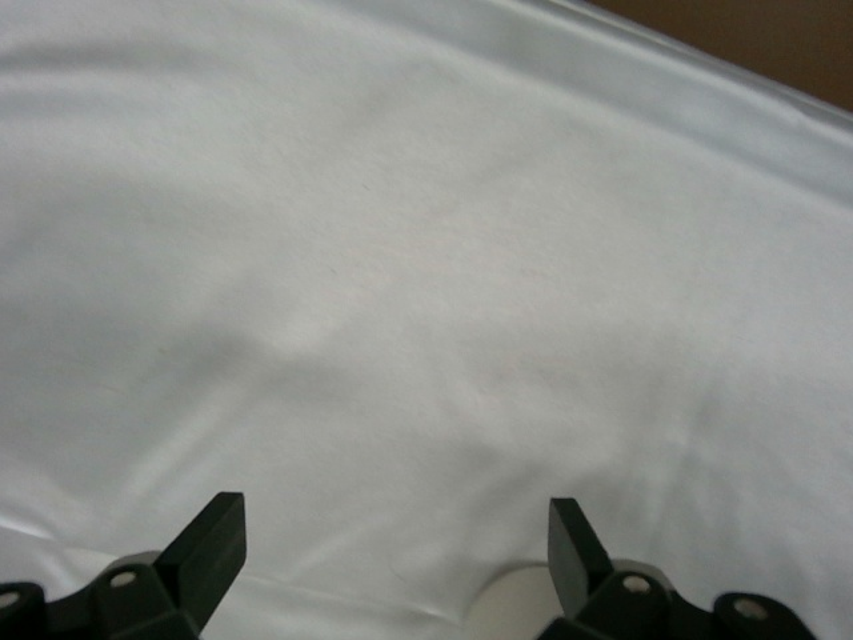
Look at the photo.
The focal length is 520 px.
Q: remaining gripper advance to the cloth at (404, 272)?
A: 122 mm
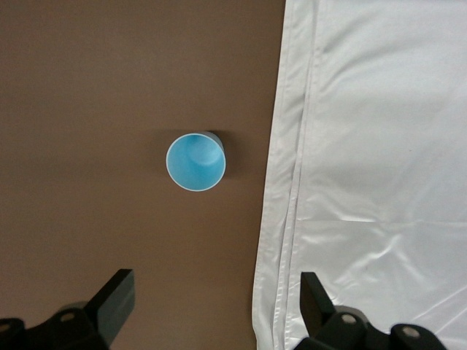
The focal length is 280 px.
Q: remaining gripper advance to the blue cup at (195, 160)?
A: 283 mm
